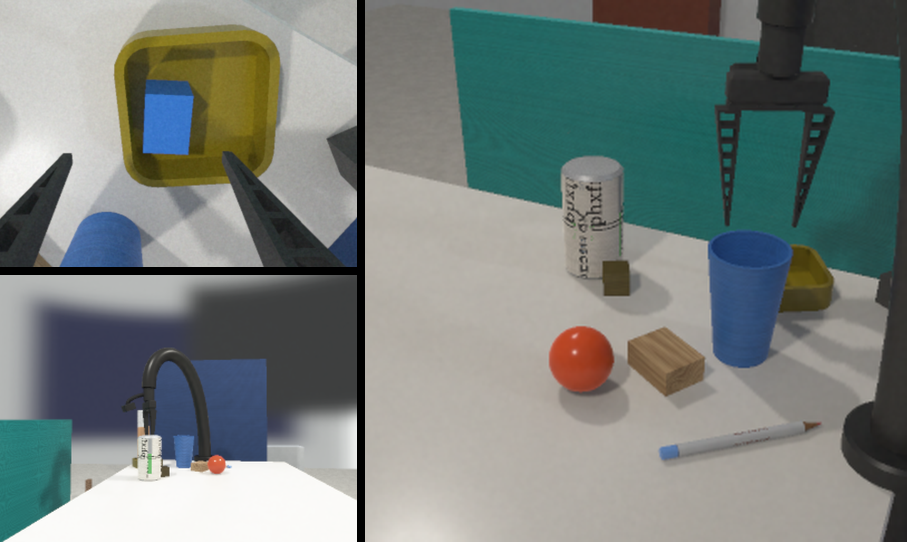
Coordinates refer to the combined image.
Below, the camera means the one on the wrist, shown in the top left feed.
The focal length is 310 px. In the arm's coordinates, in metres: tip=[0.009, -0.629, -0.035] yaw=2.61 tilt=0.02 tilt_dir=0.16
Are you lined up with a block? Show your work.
Block: pixel (167, 117)
Where the gripper would land: (148, 119)
Offset right in the picture ≈ 0.010 m
Offset up in the picture ≈ 0.001 m
Picture right, in the arm's axes = (cos(yaw), sin(yaw)) = (cos(2.61), sin(2.61)) = (-0.862, 0.507)
Picture up, in the arm's axes = (-sin(yaw), cos(yaw)) = (-0.507, -0.862)
Move = offset right × picture right + offset up × picture up = 0.010 × (-0.862, 0.507) + 0.001 × (-0.507, -0.862) = (-0.009, 0.004) m
New position = tip + move = (0.009, -0.629) + (-0.009, 0.004) = (0.000, -0.625) m
Distance to move = √((-0.009)² + 0.004²) = 0.010 m
Lined up (within 0.02 m)? 0.010 < 0.02, so yes
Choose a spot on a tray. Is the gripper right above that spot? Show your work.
Tray: pixel (219, 100)
Where the gripper would land: (148, 119)
Offset right in the picture ≈ 0.046 m
Offset up in the picture ≈ 0.000 m
Picture right, in the arm's axes = (cos(yaw), sin(yaw)) = (cos(2.61), sin(2.61)) = (-0.862, 0.507)
Picture up, in the arm's axes = (-sin(yaw), cos(yaw)) = (-0.507, -0.862)
Move = offset right × picture right + offset up × picture up = 0.046 × (-0.862, 0.507) + 0.000 × (-0.507, -0.862) = (-0.040, 0.023) m
New position = tip + move = (0.009, -0.629) + (-0.040, 0.023) = (-0.031, -0.606) m
Distance to move = √((-0.040)² + 0.023²) = 0.046 m
Lined up (within 0.02 m)? 0.046 ≥ 0.02, so no
